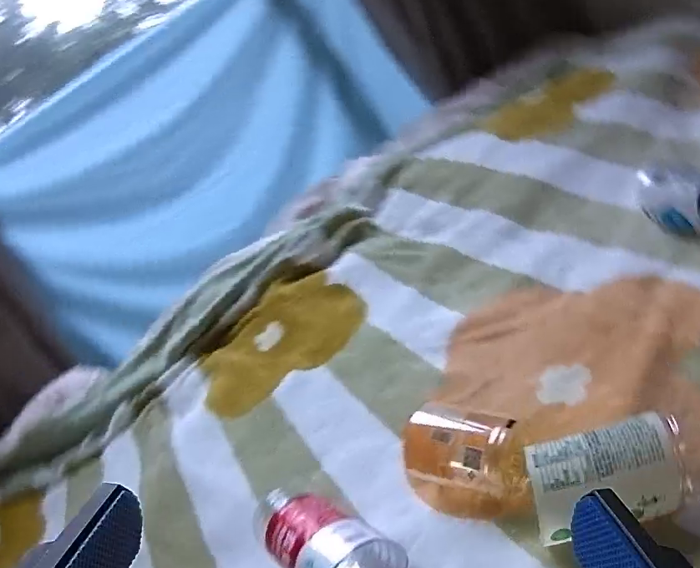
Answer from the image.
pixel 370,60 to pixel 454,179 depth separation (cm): 54.9
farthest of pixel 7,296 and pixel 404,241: pixel 7,296
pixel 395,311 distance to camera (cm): 58.4
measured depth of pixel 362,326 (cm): 59.3
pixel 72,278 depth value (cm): 107.7
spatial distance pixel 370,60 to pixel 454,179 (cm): 71.1
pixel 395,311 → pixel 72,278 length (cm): 85.5
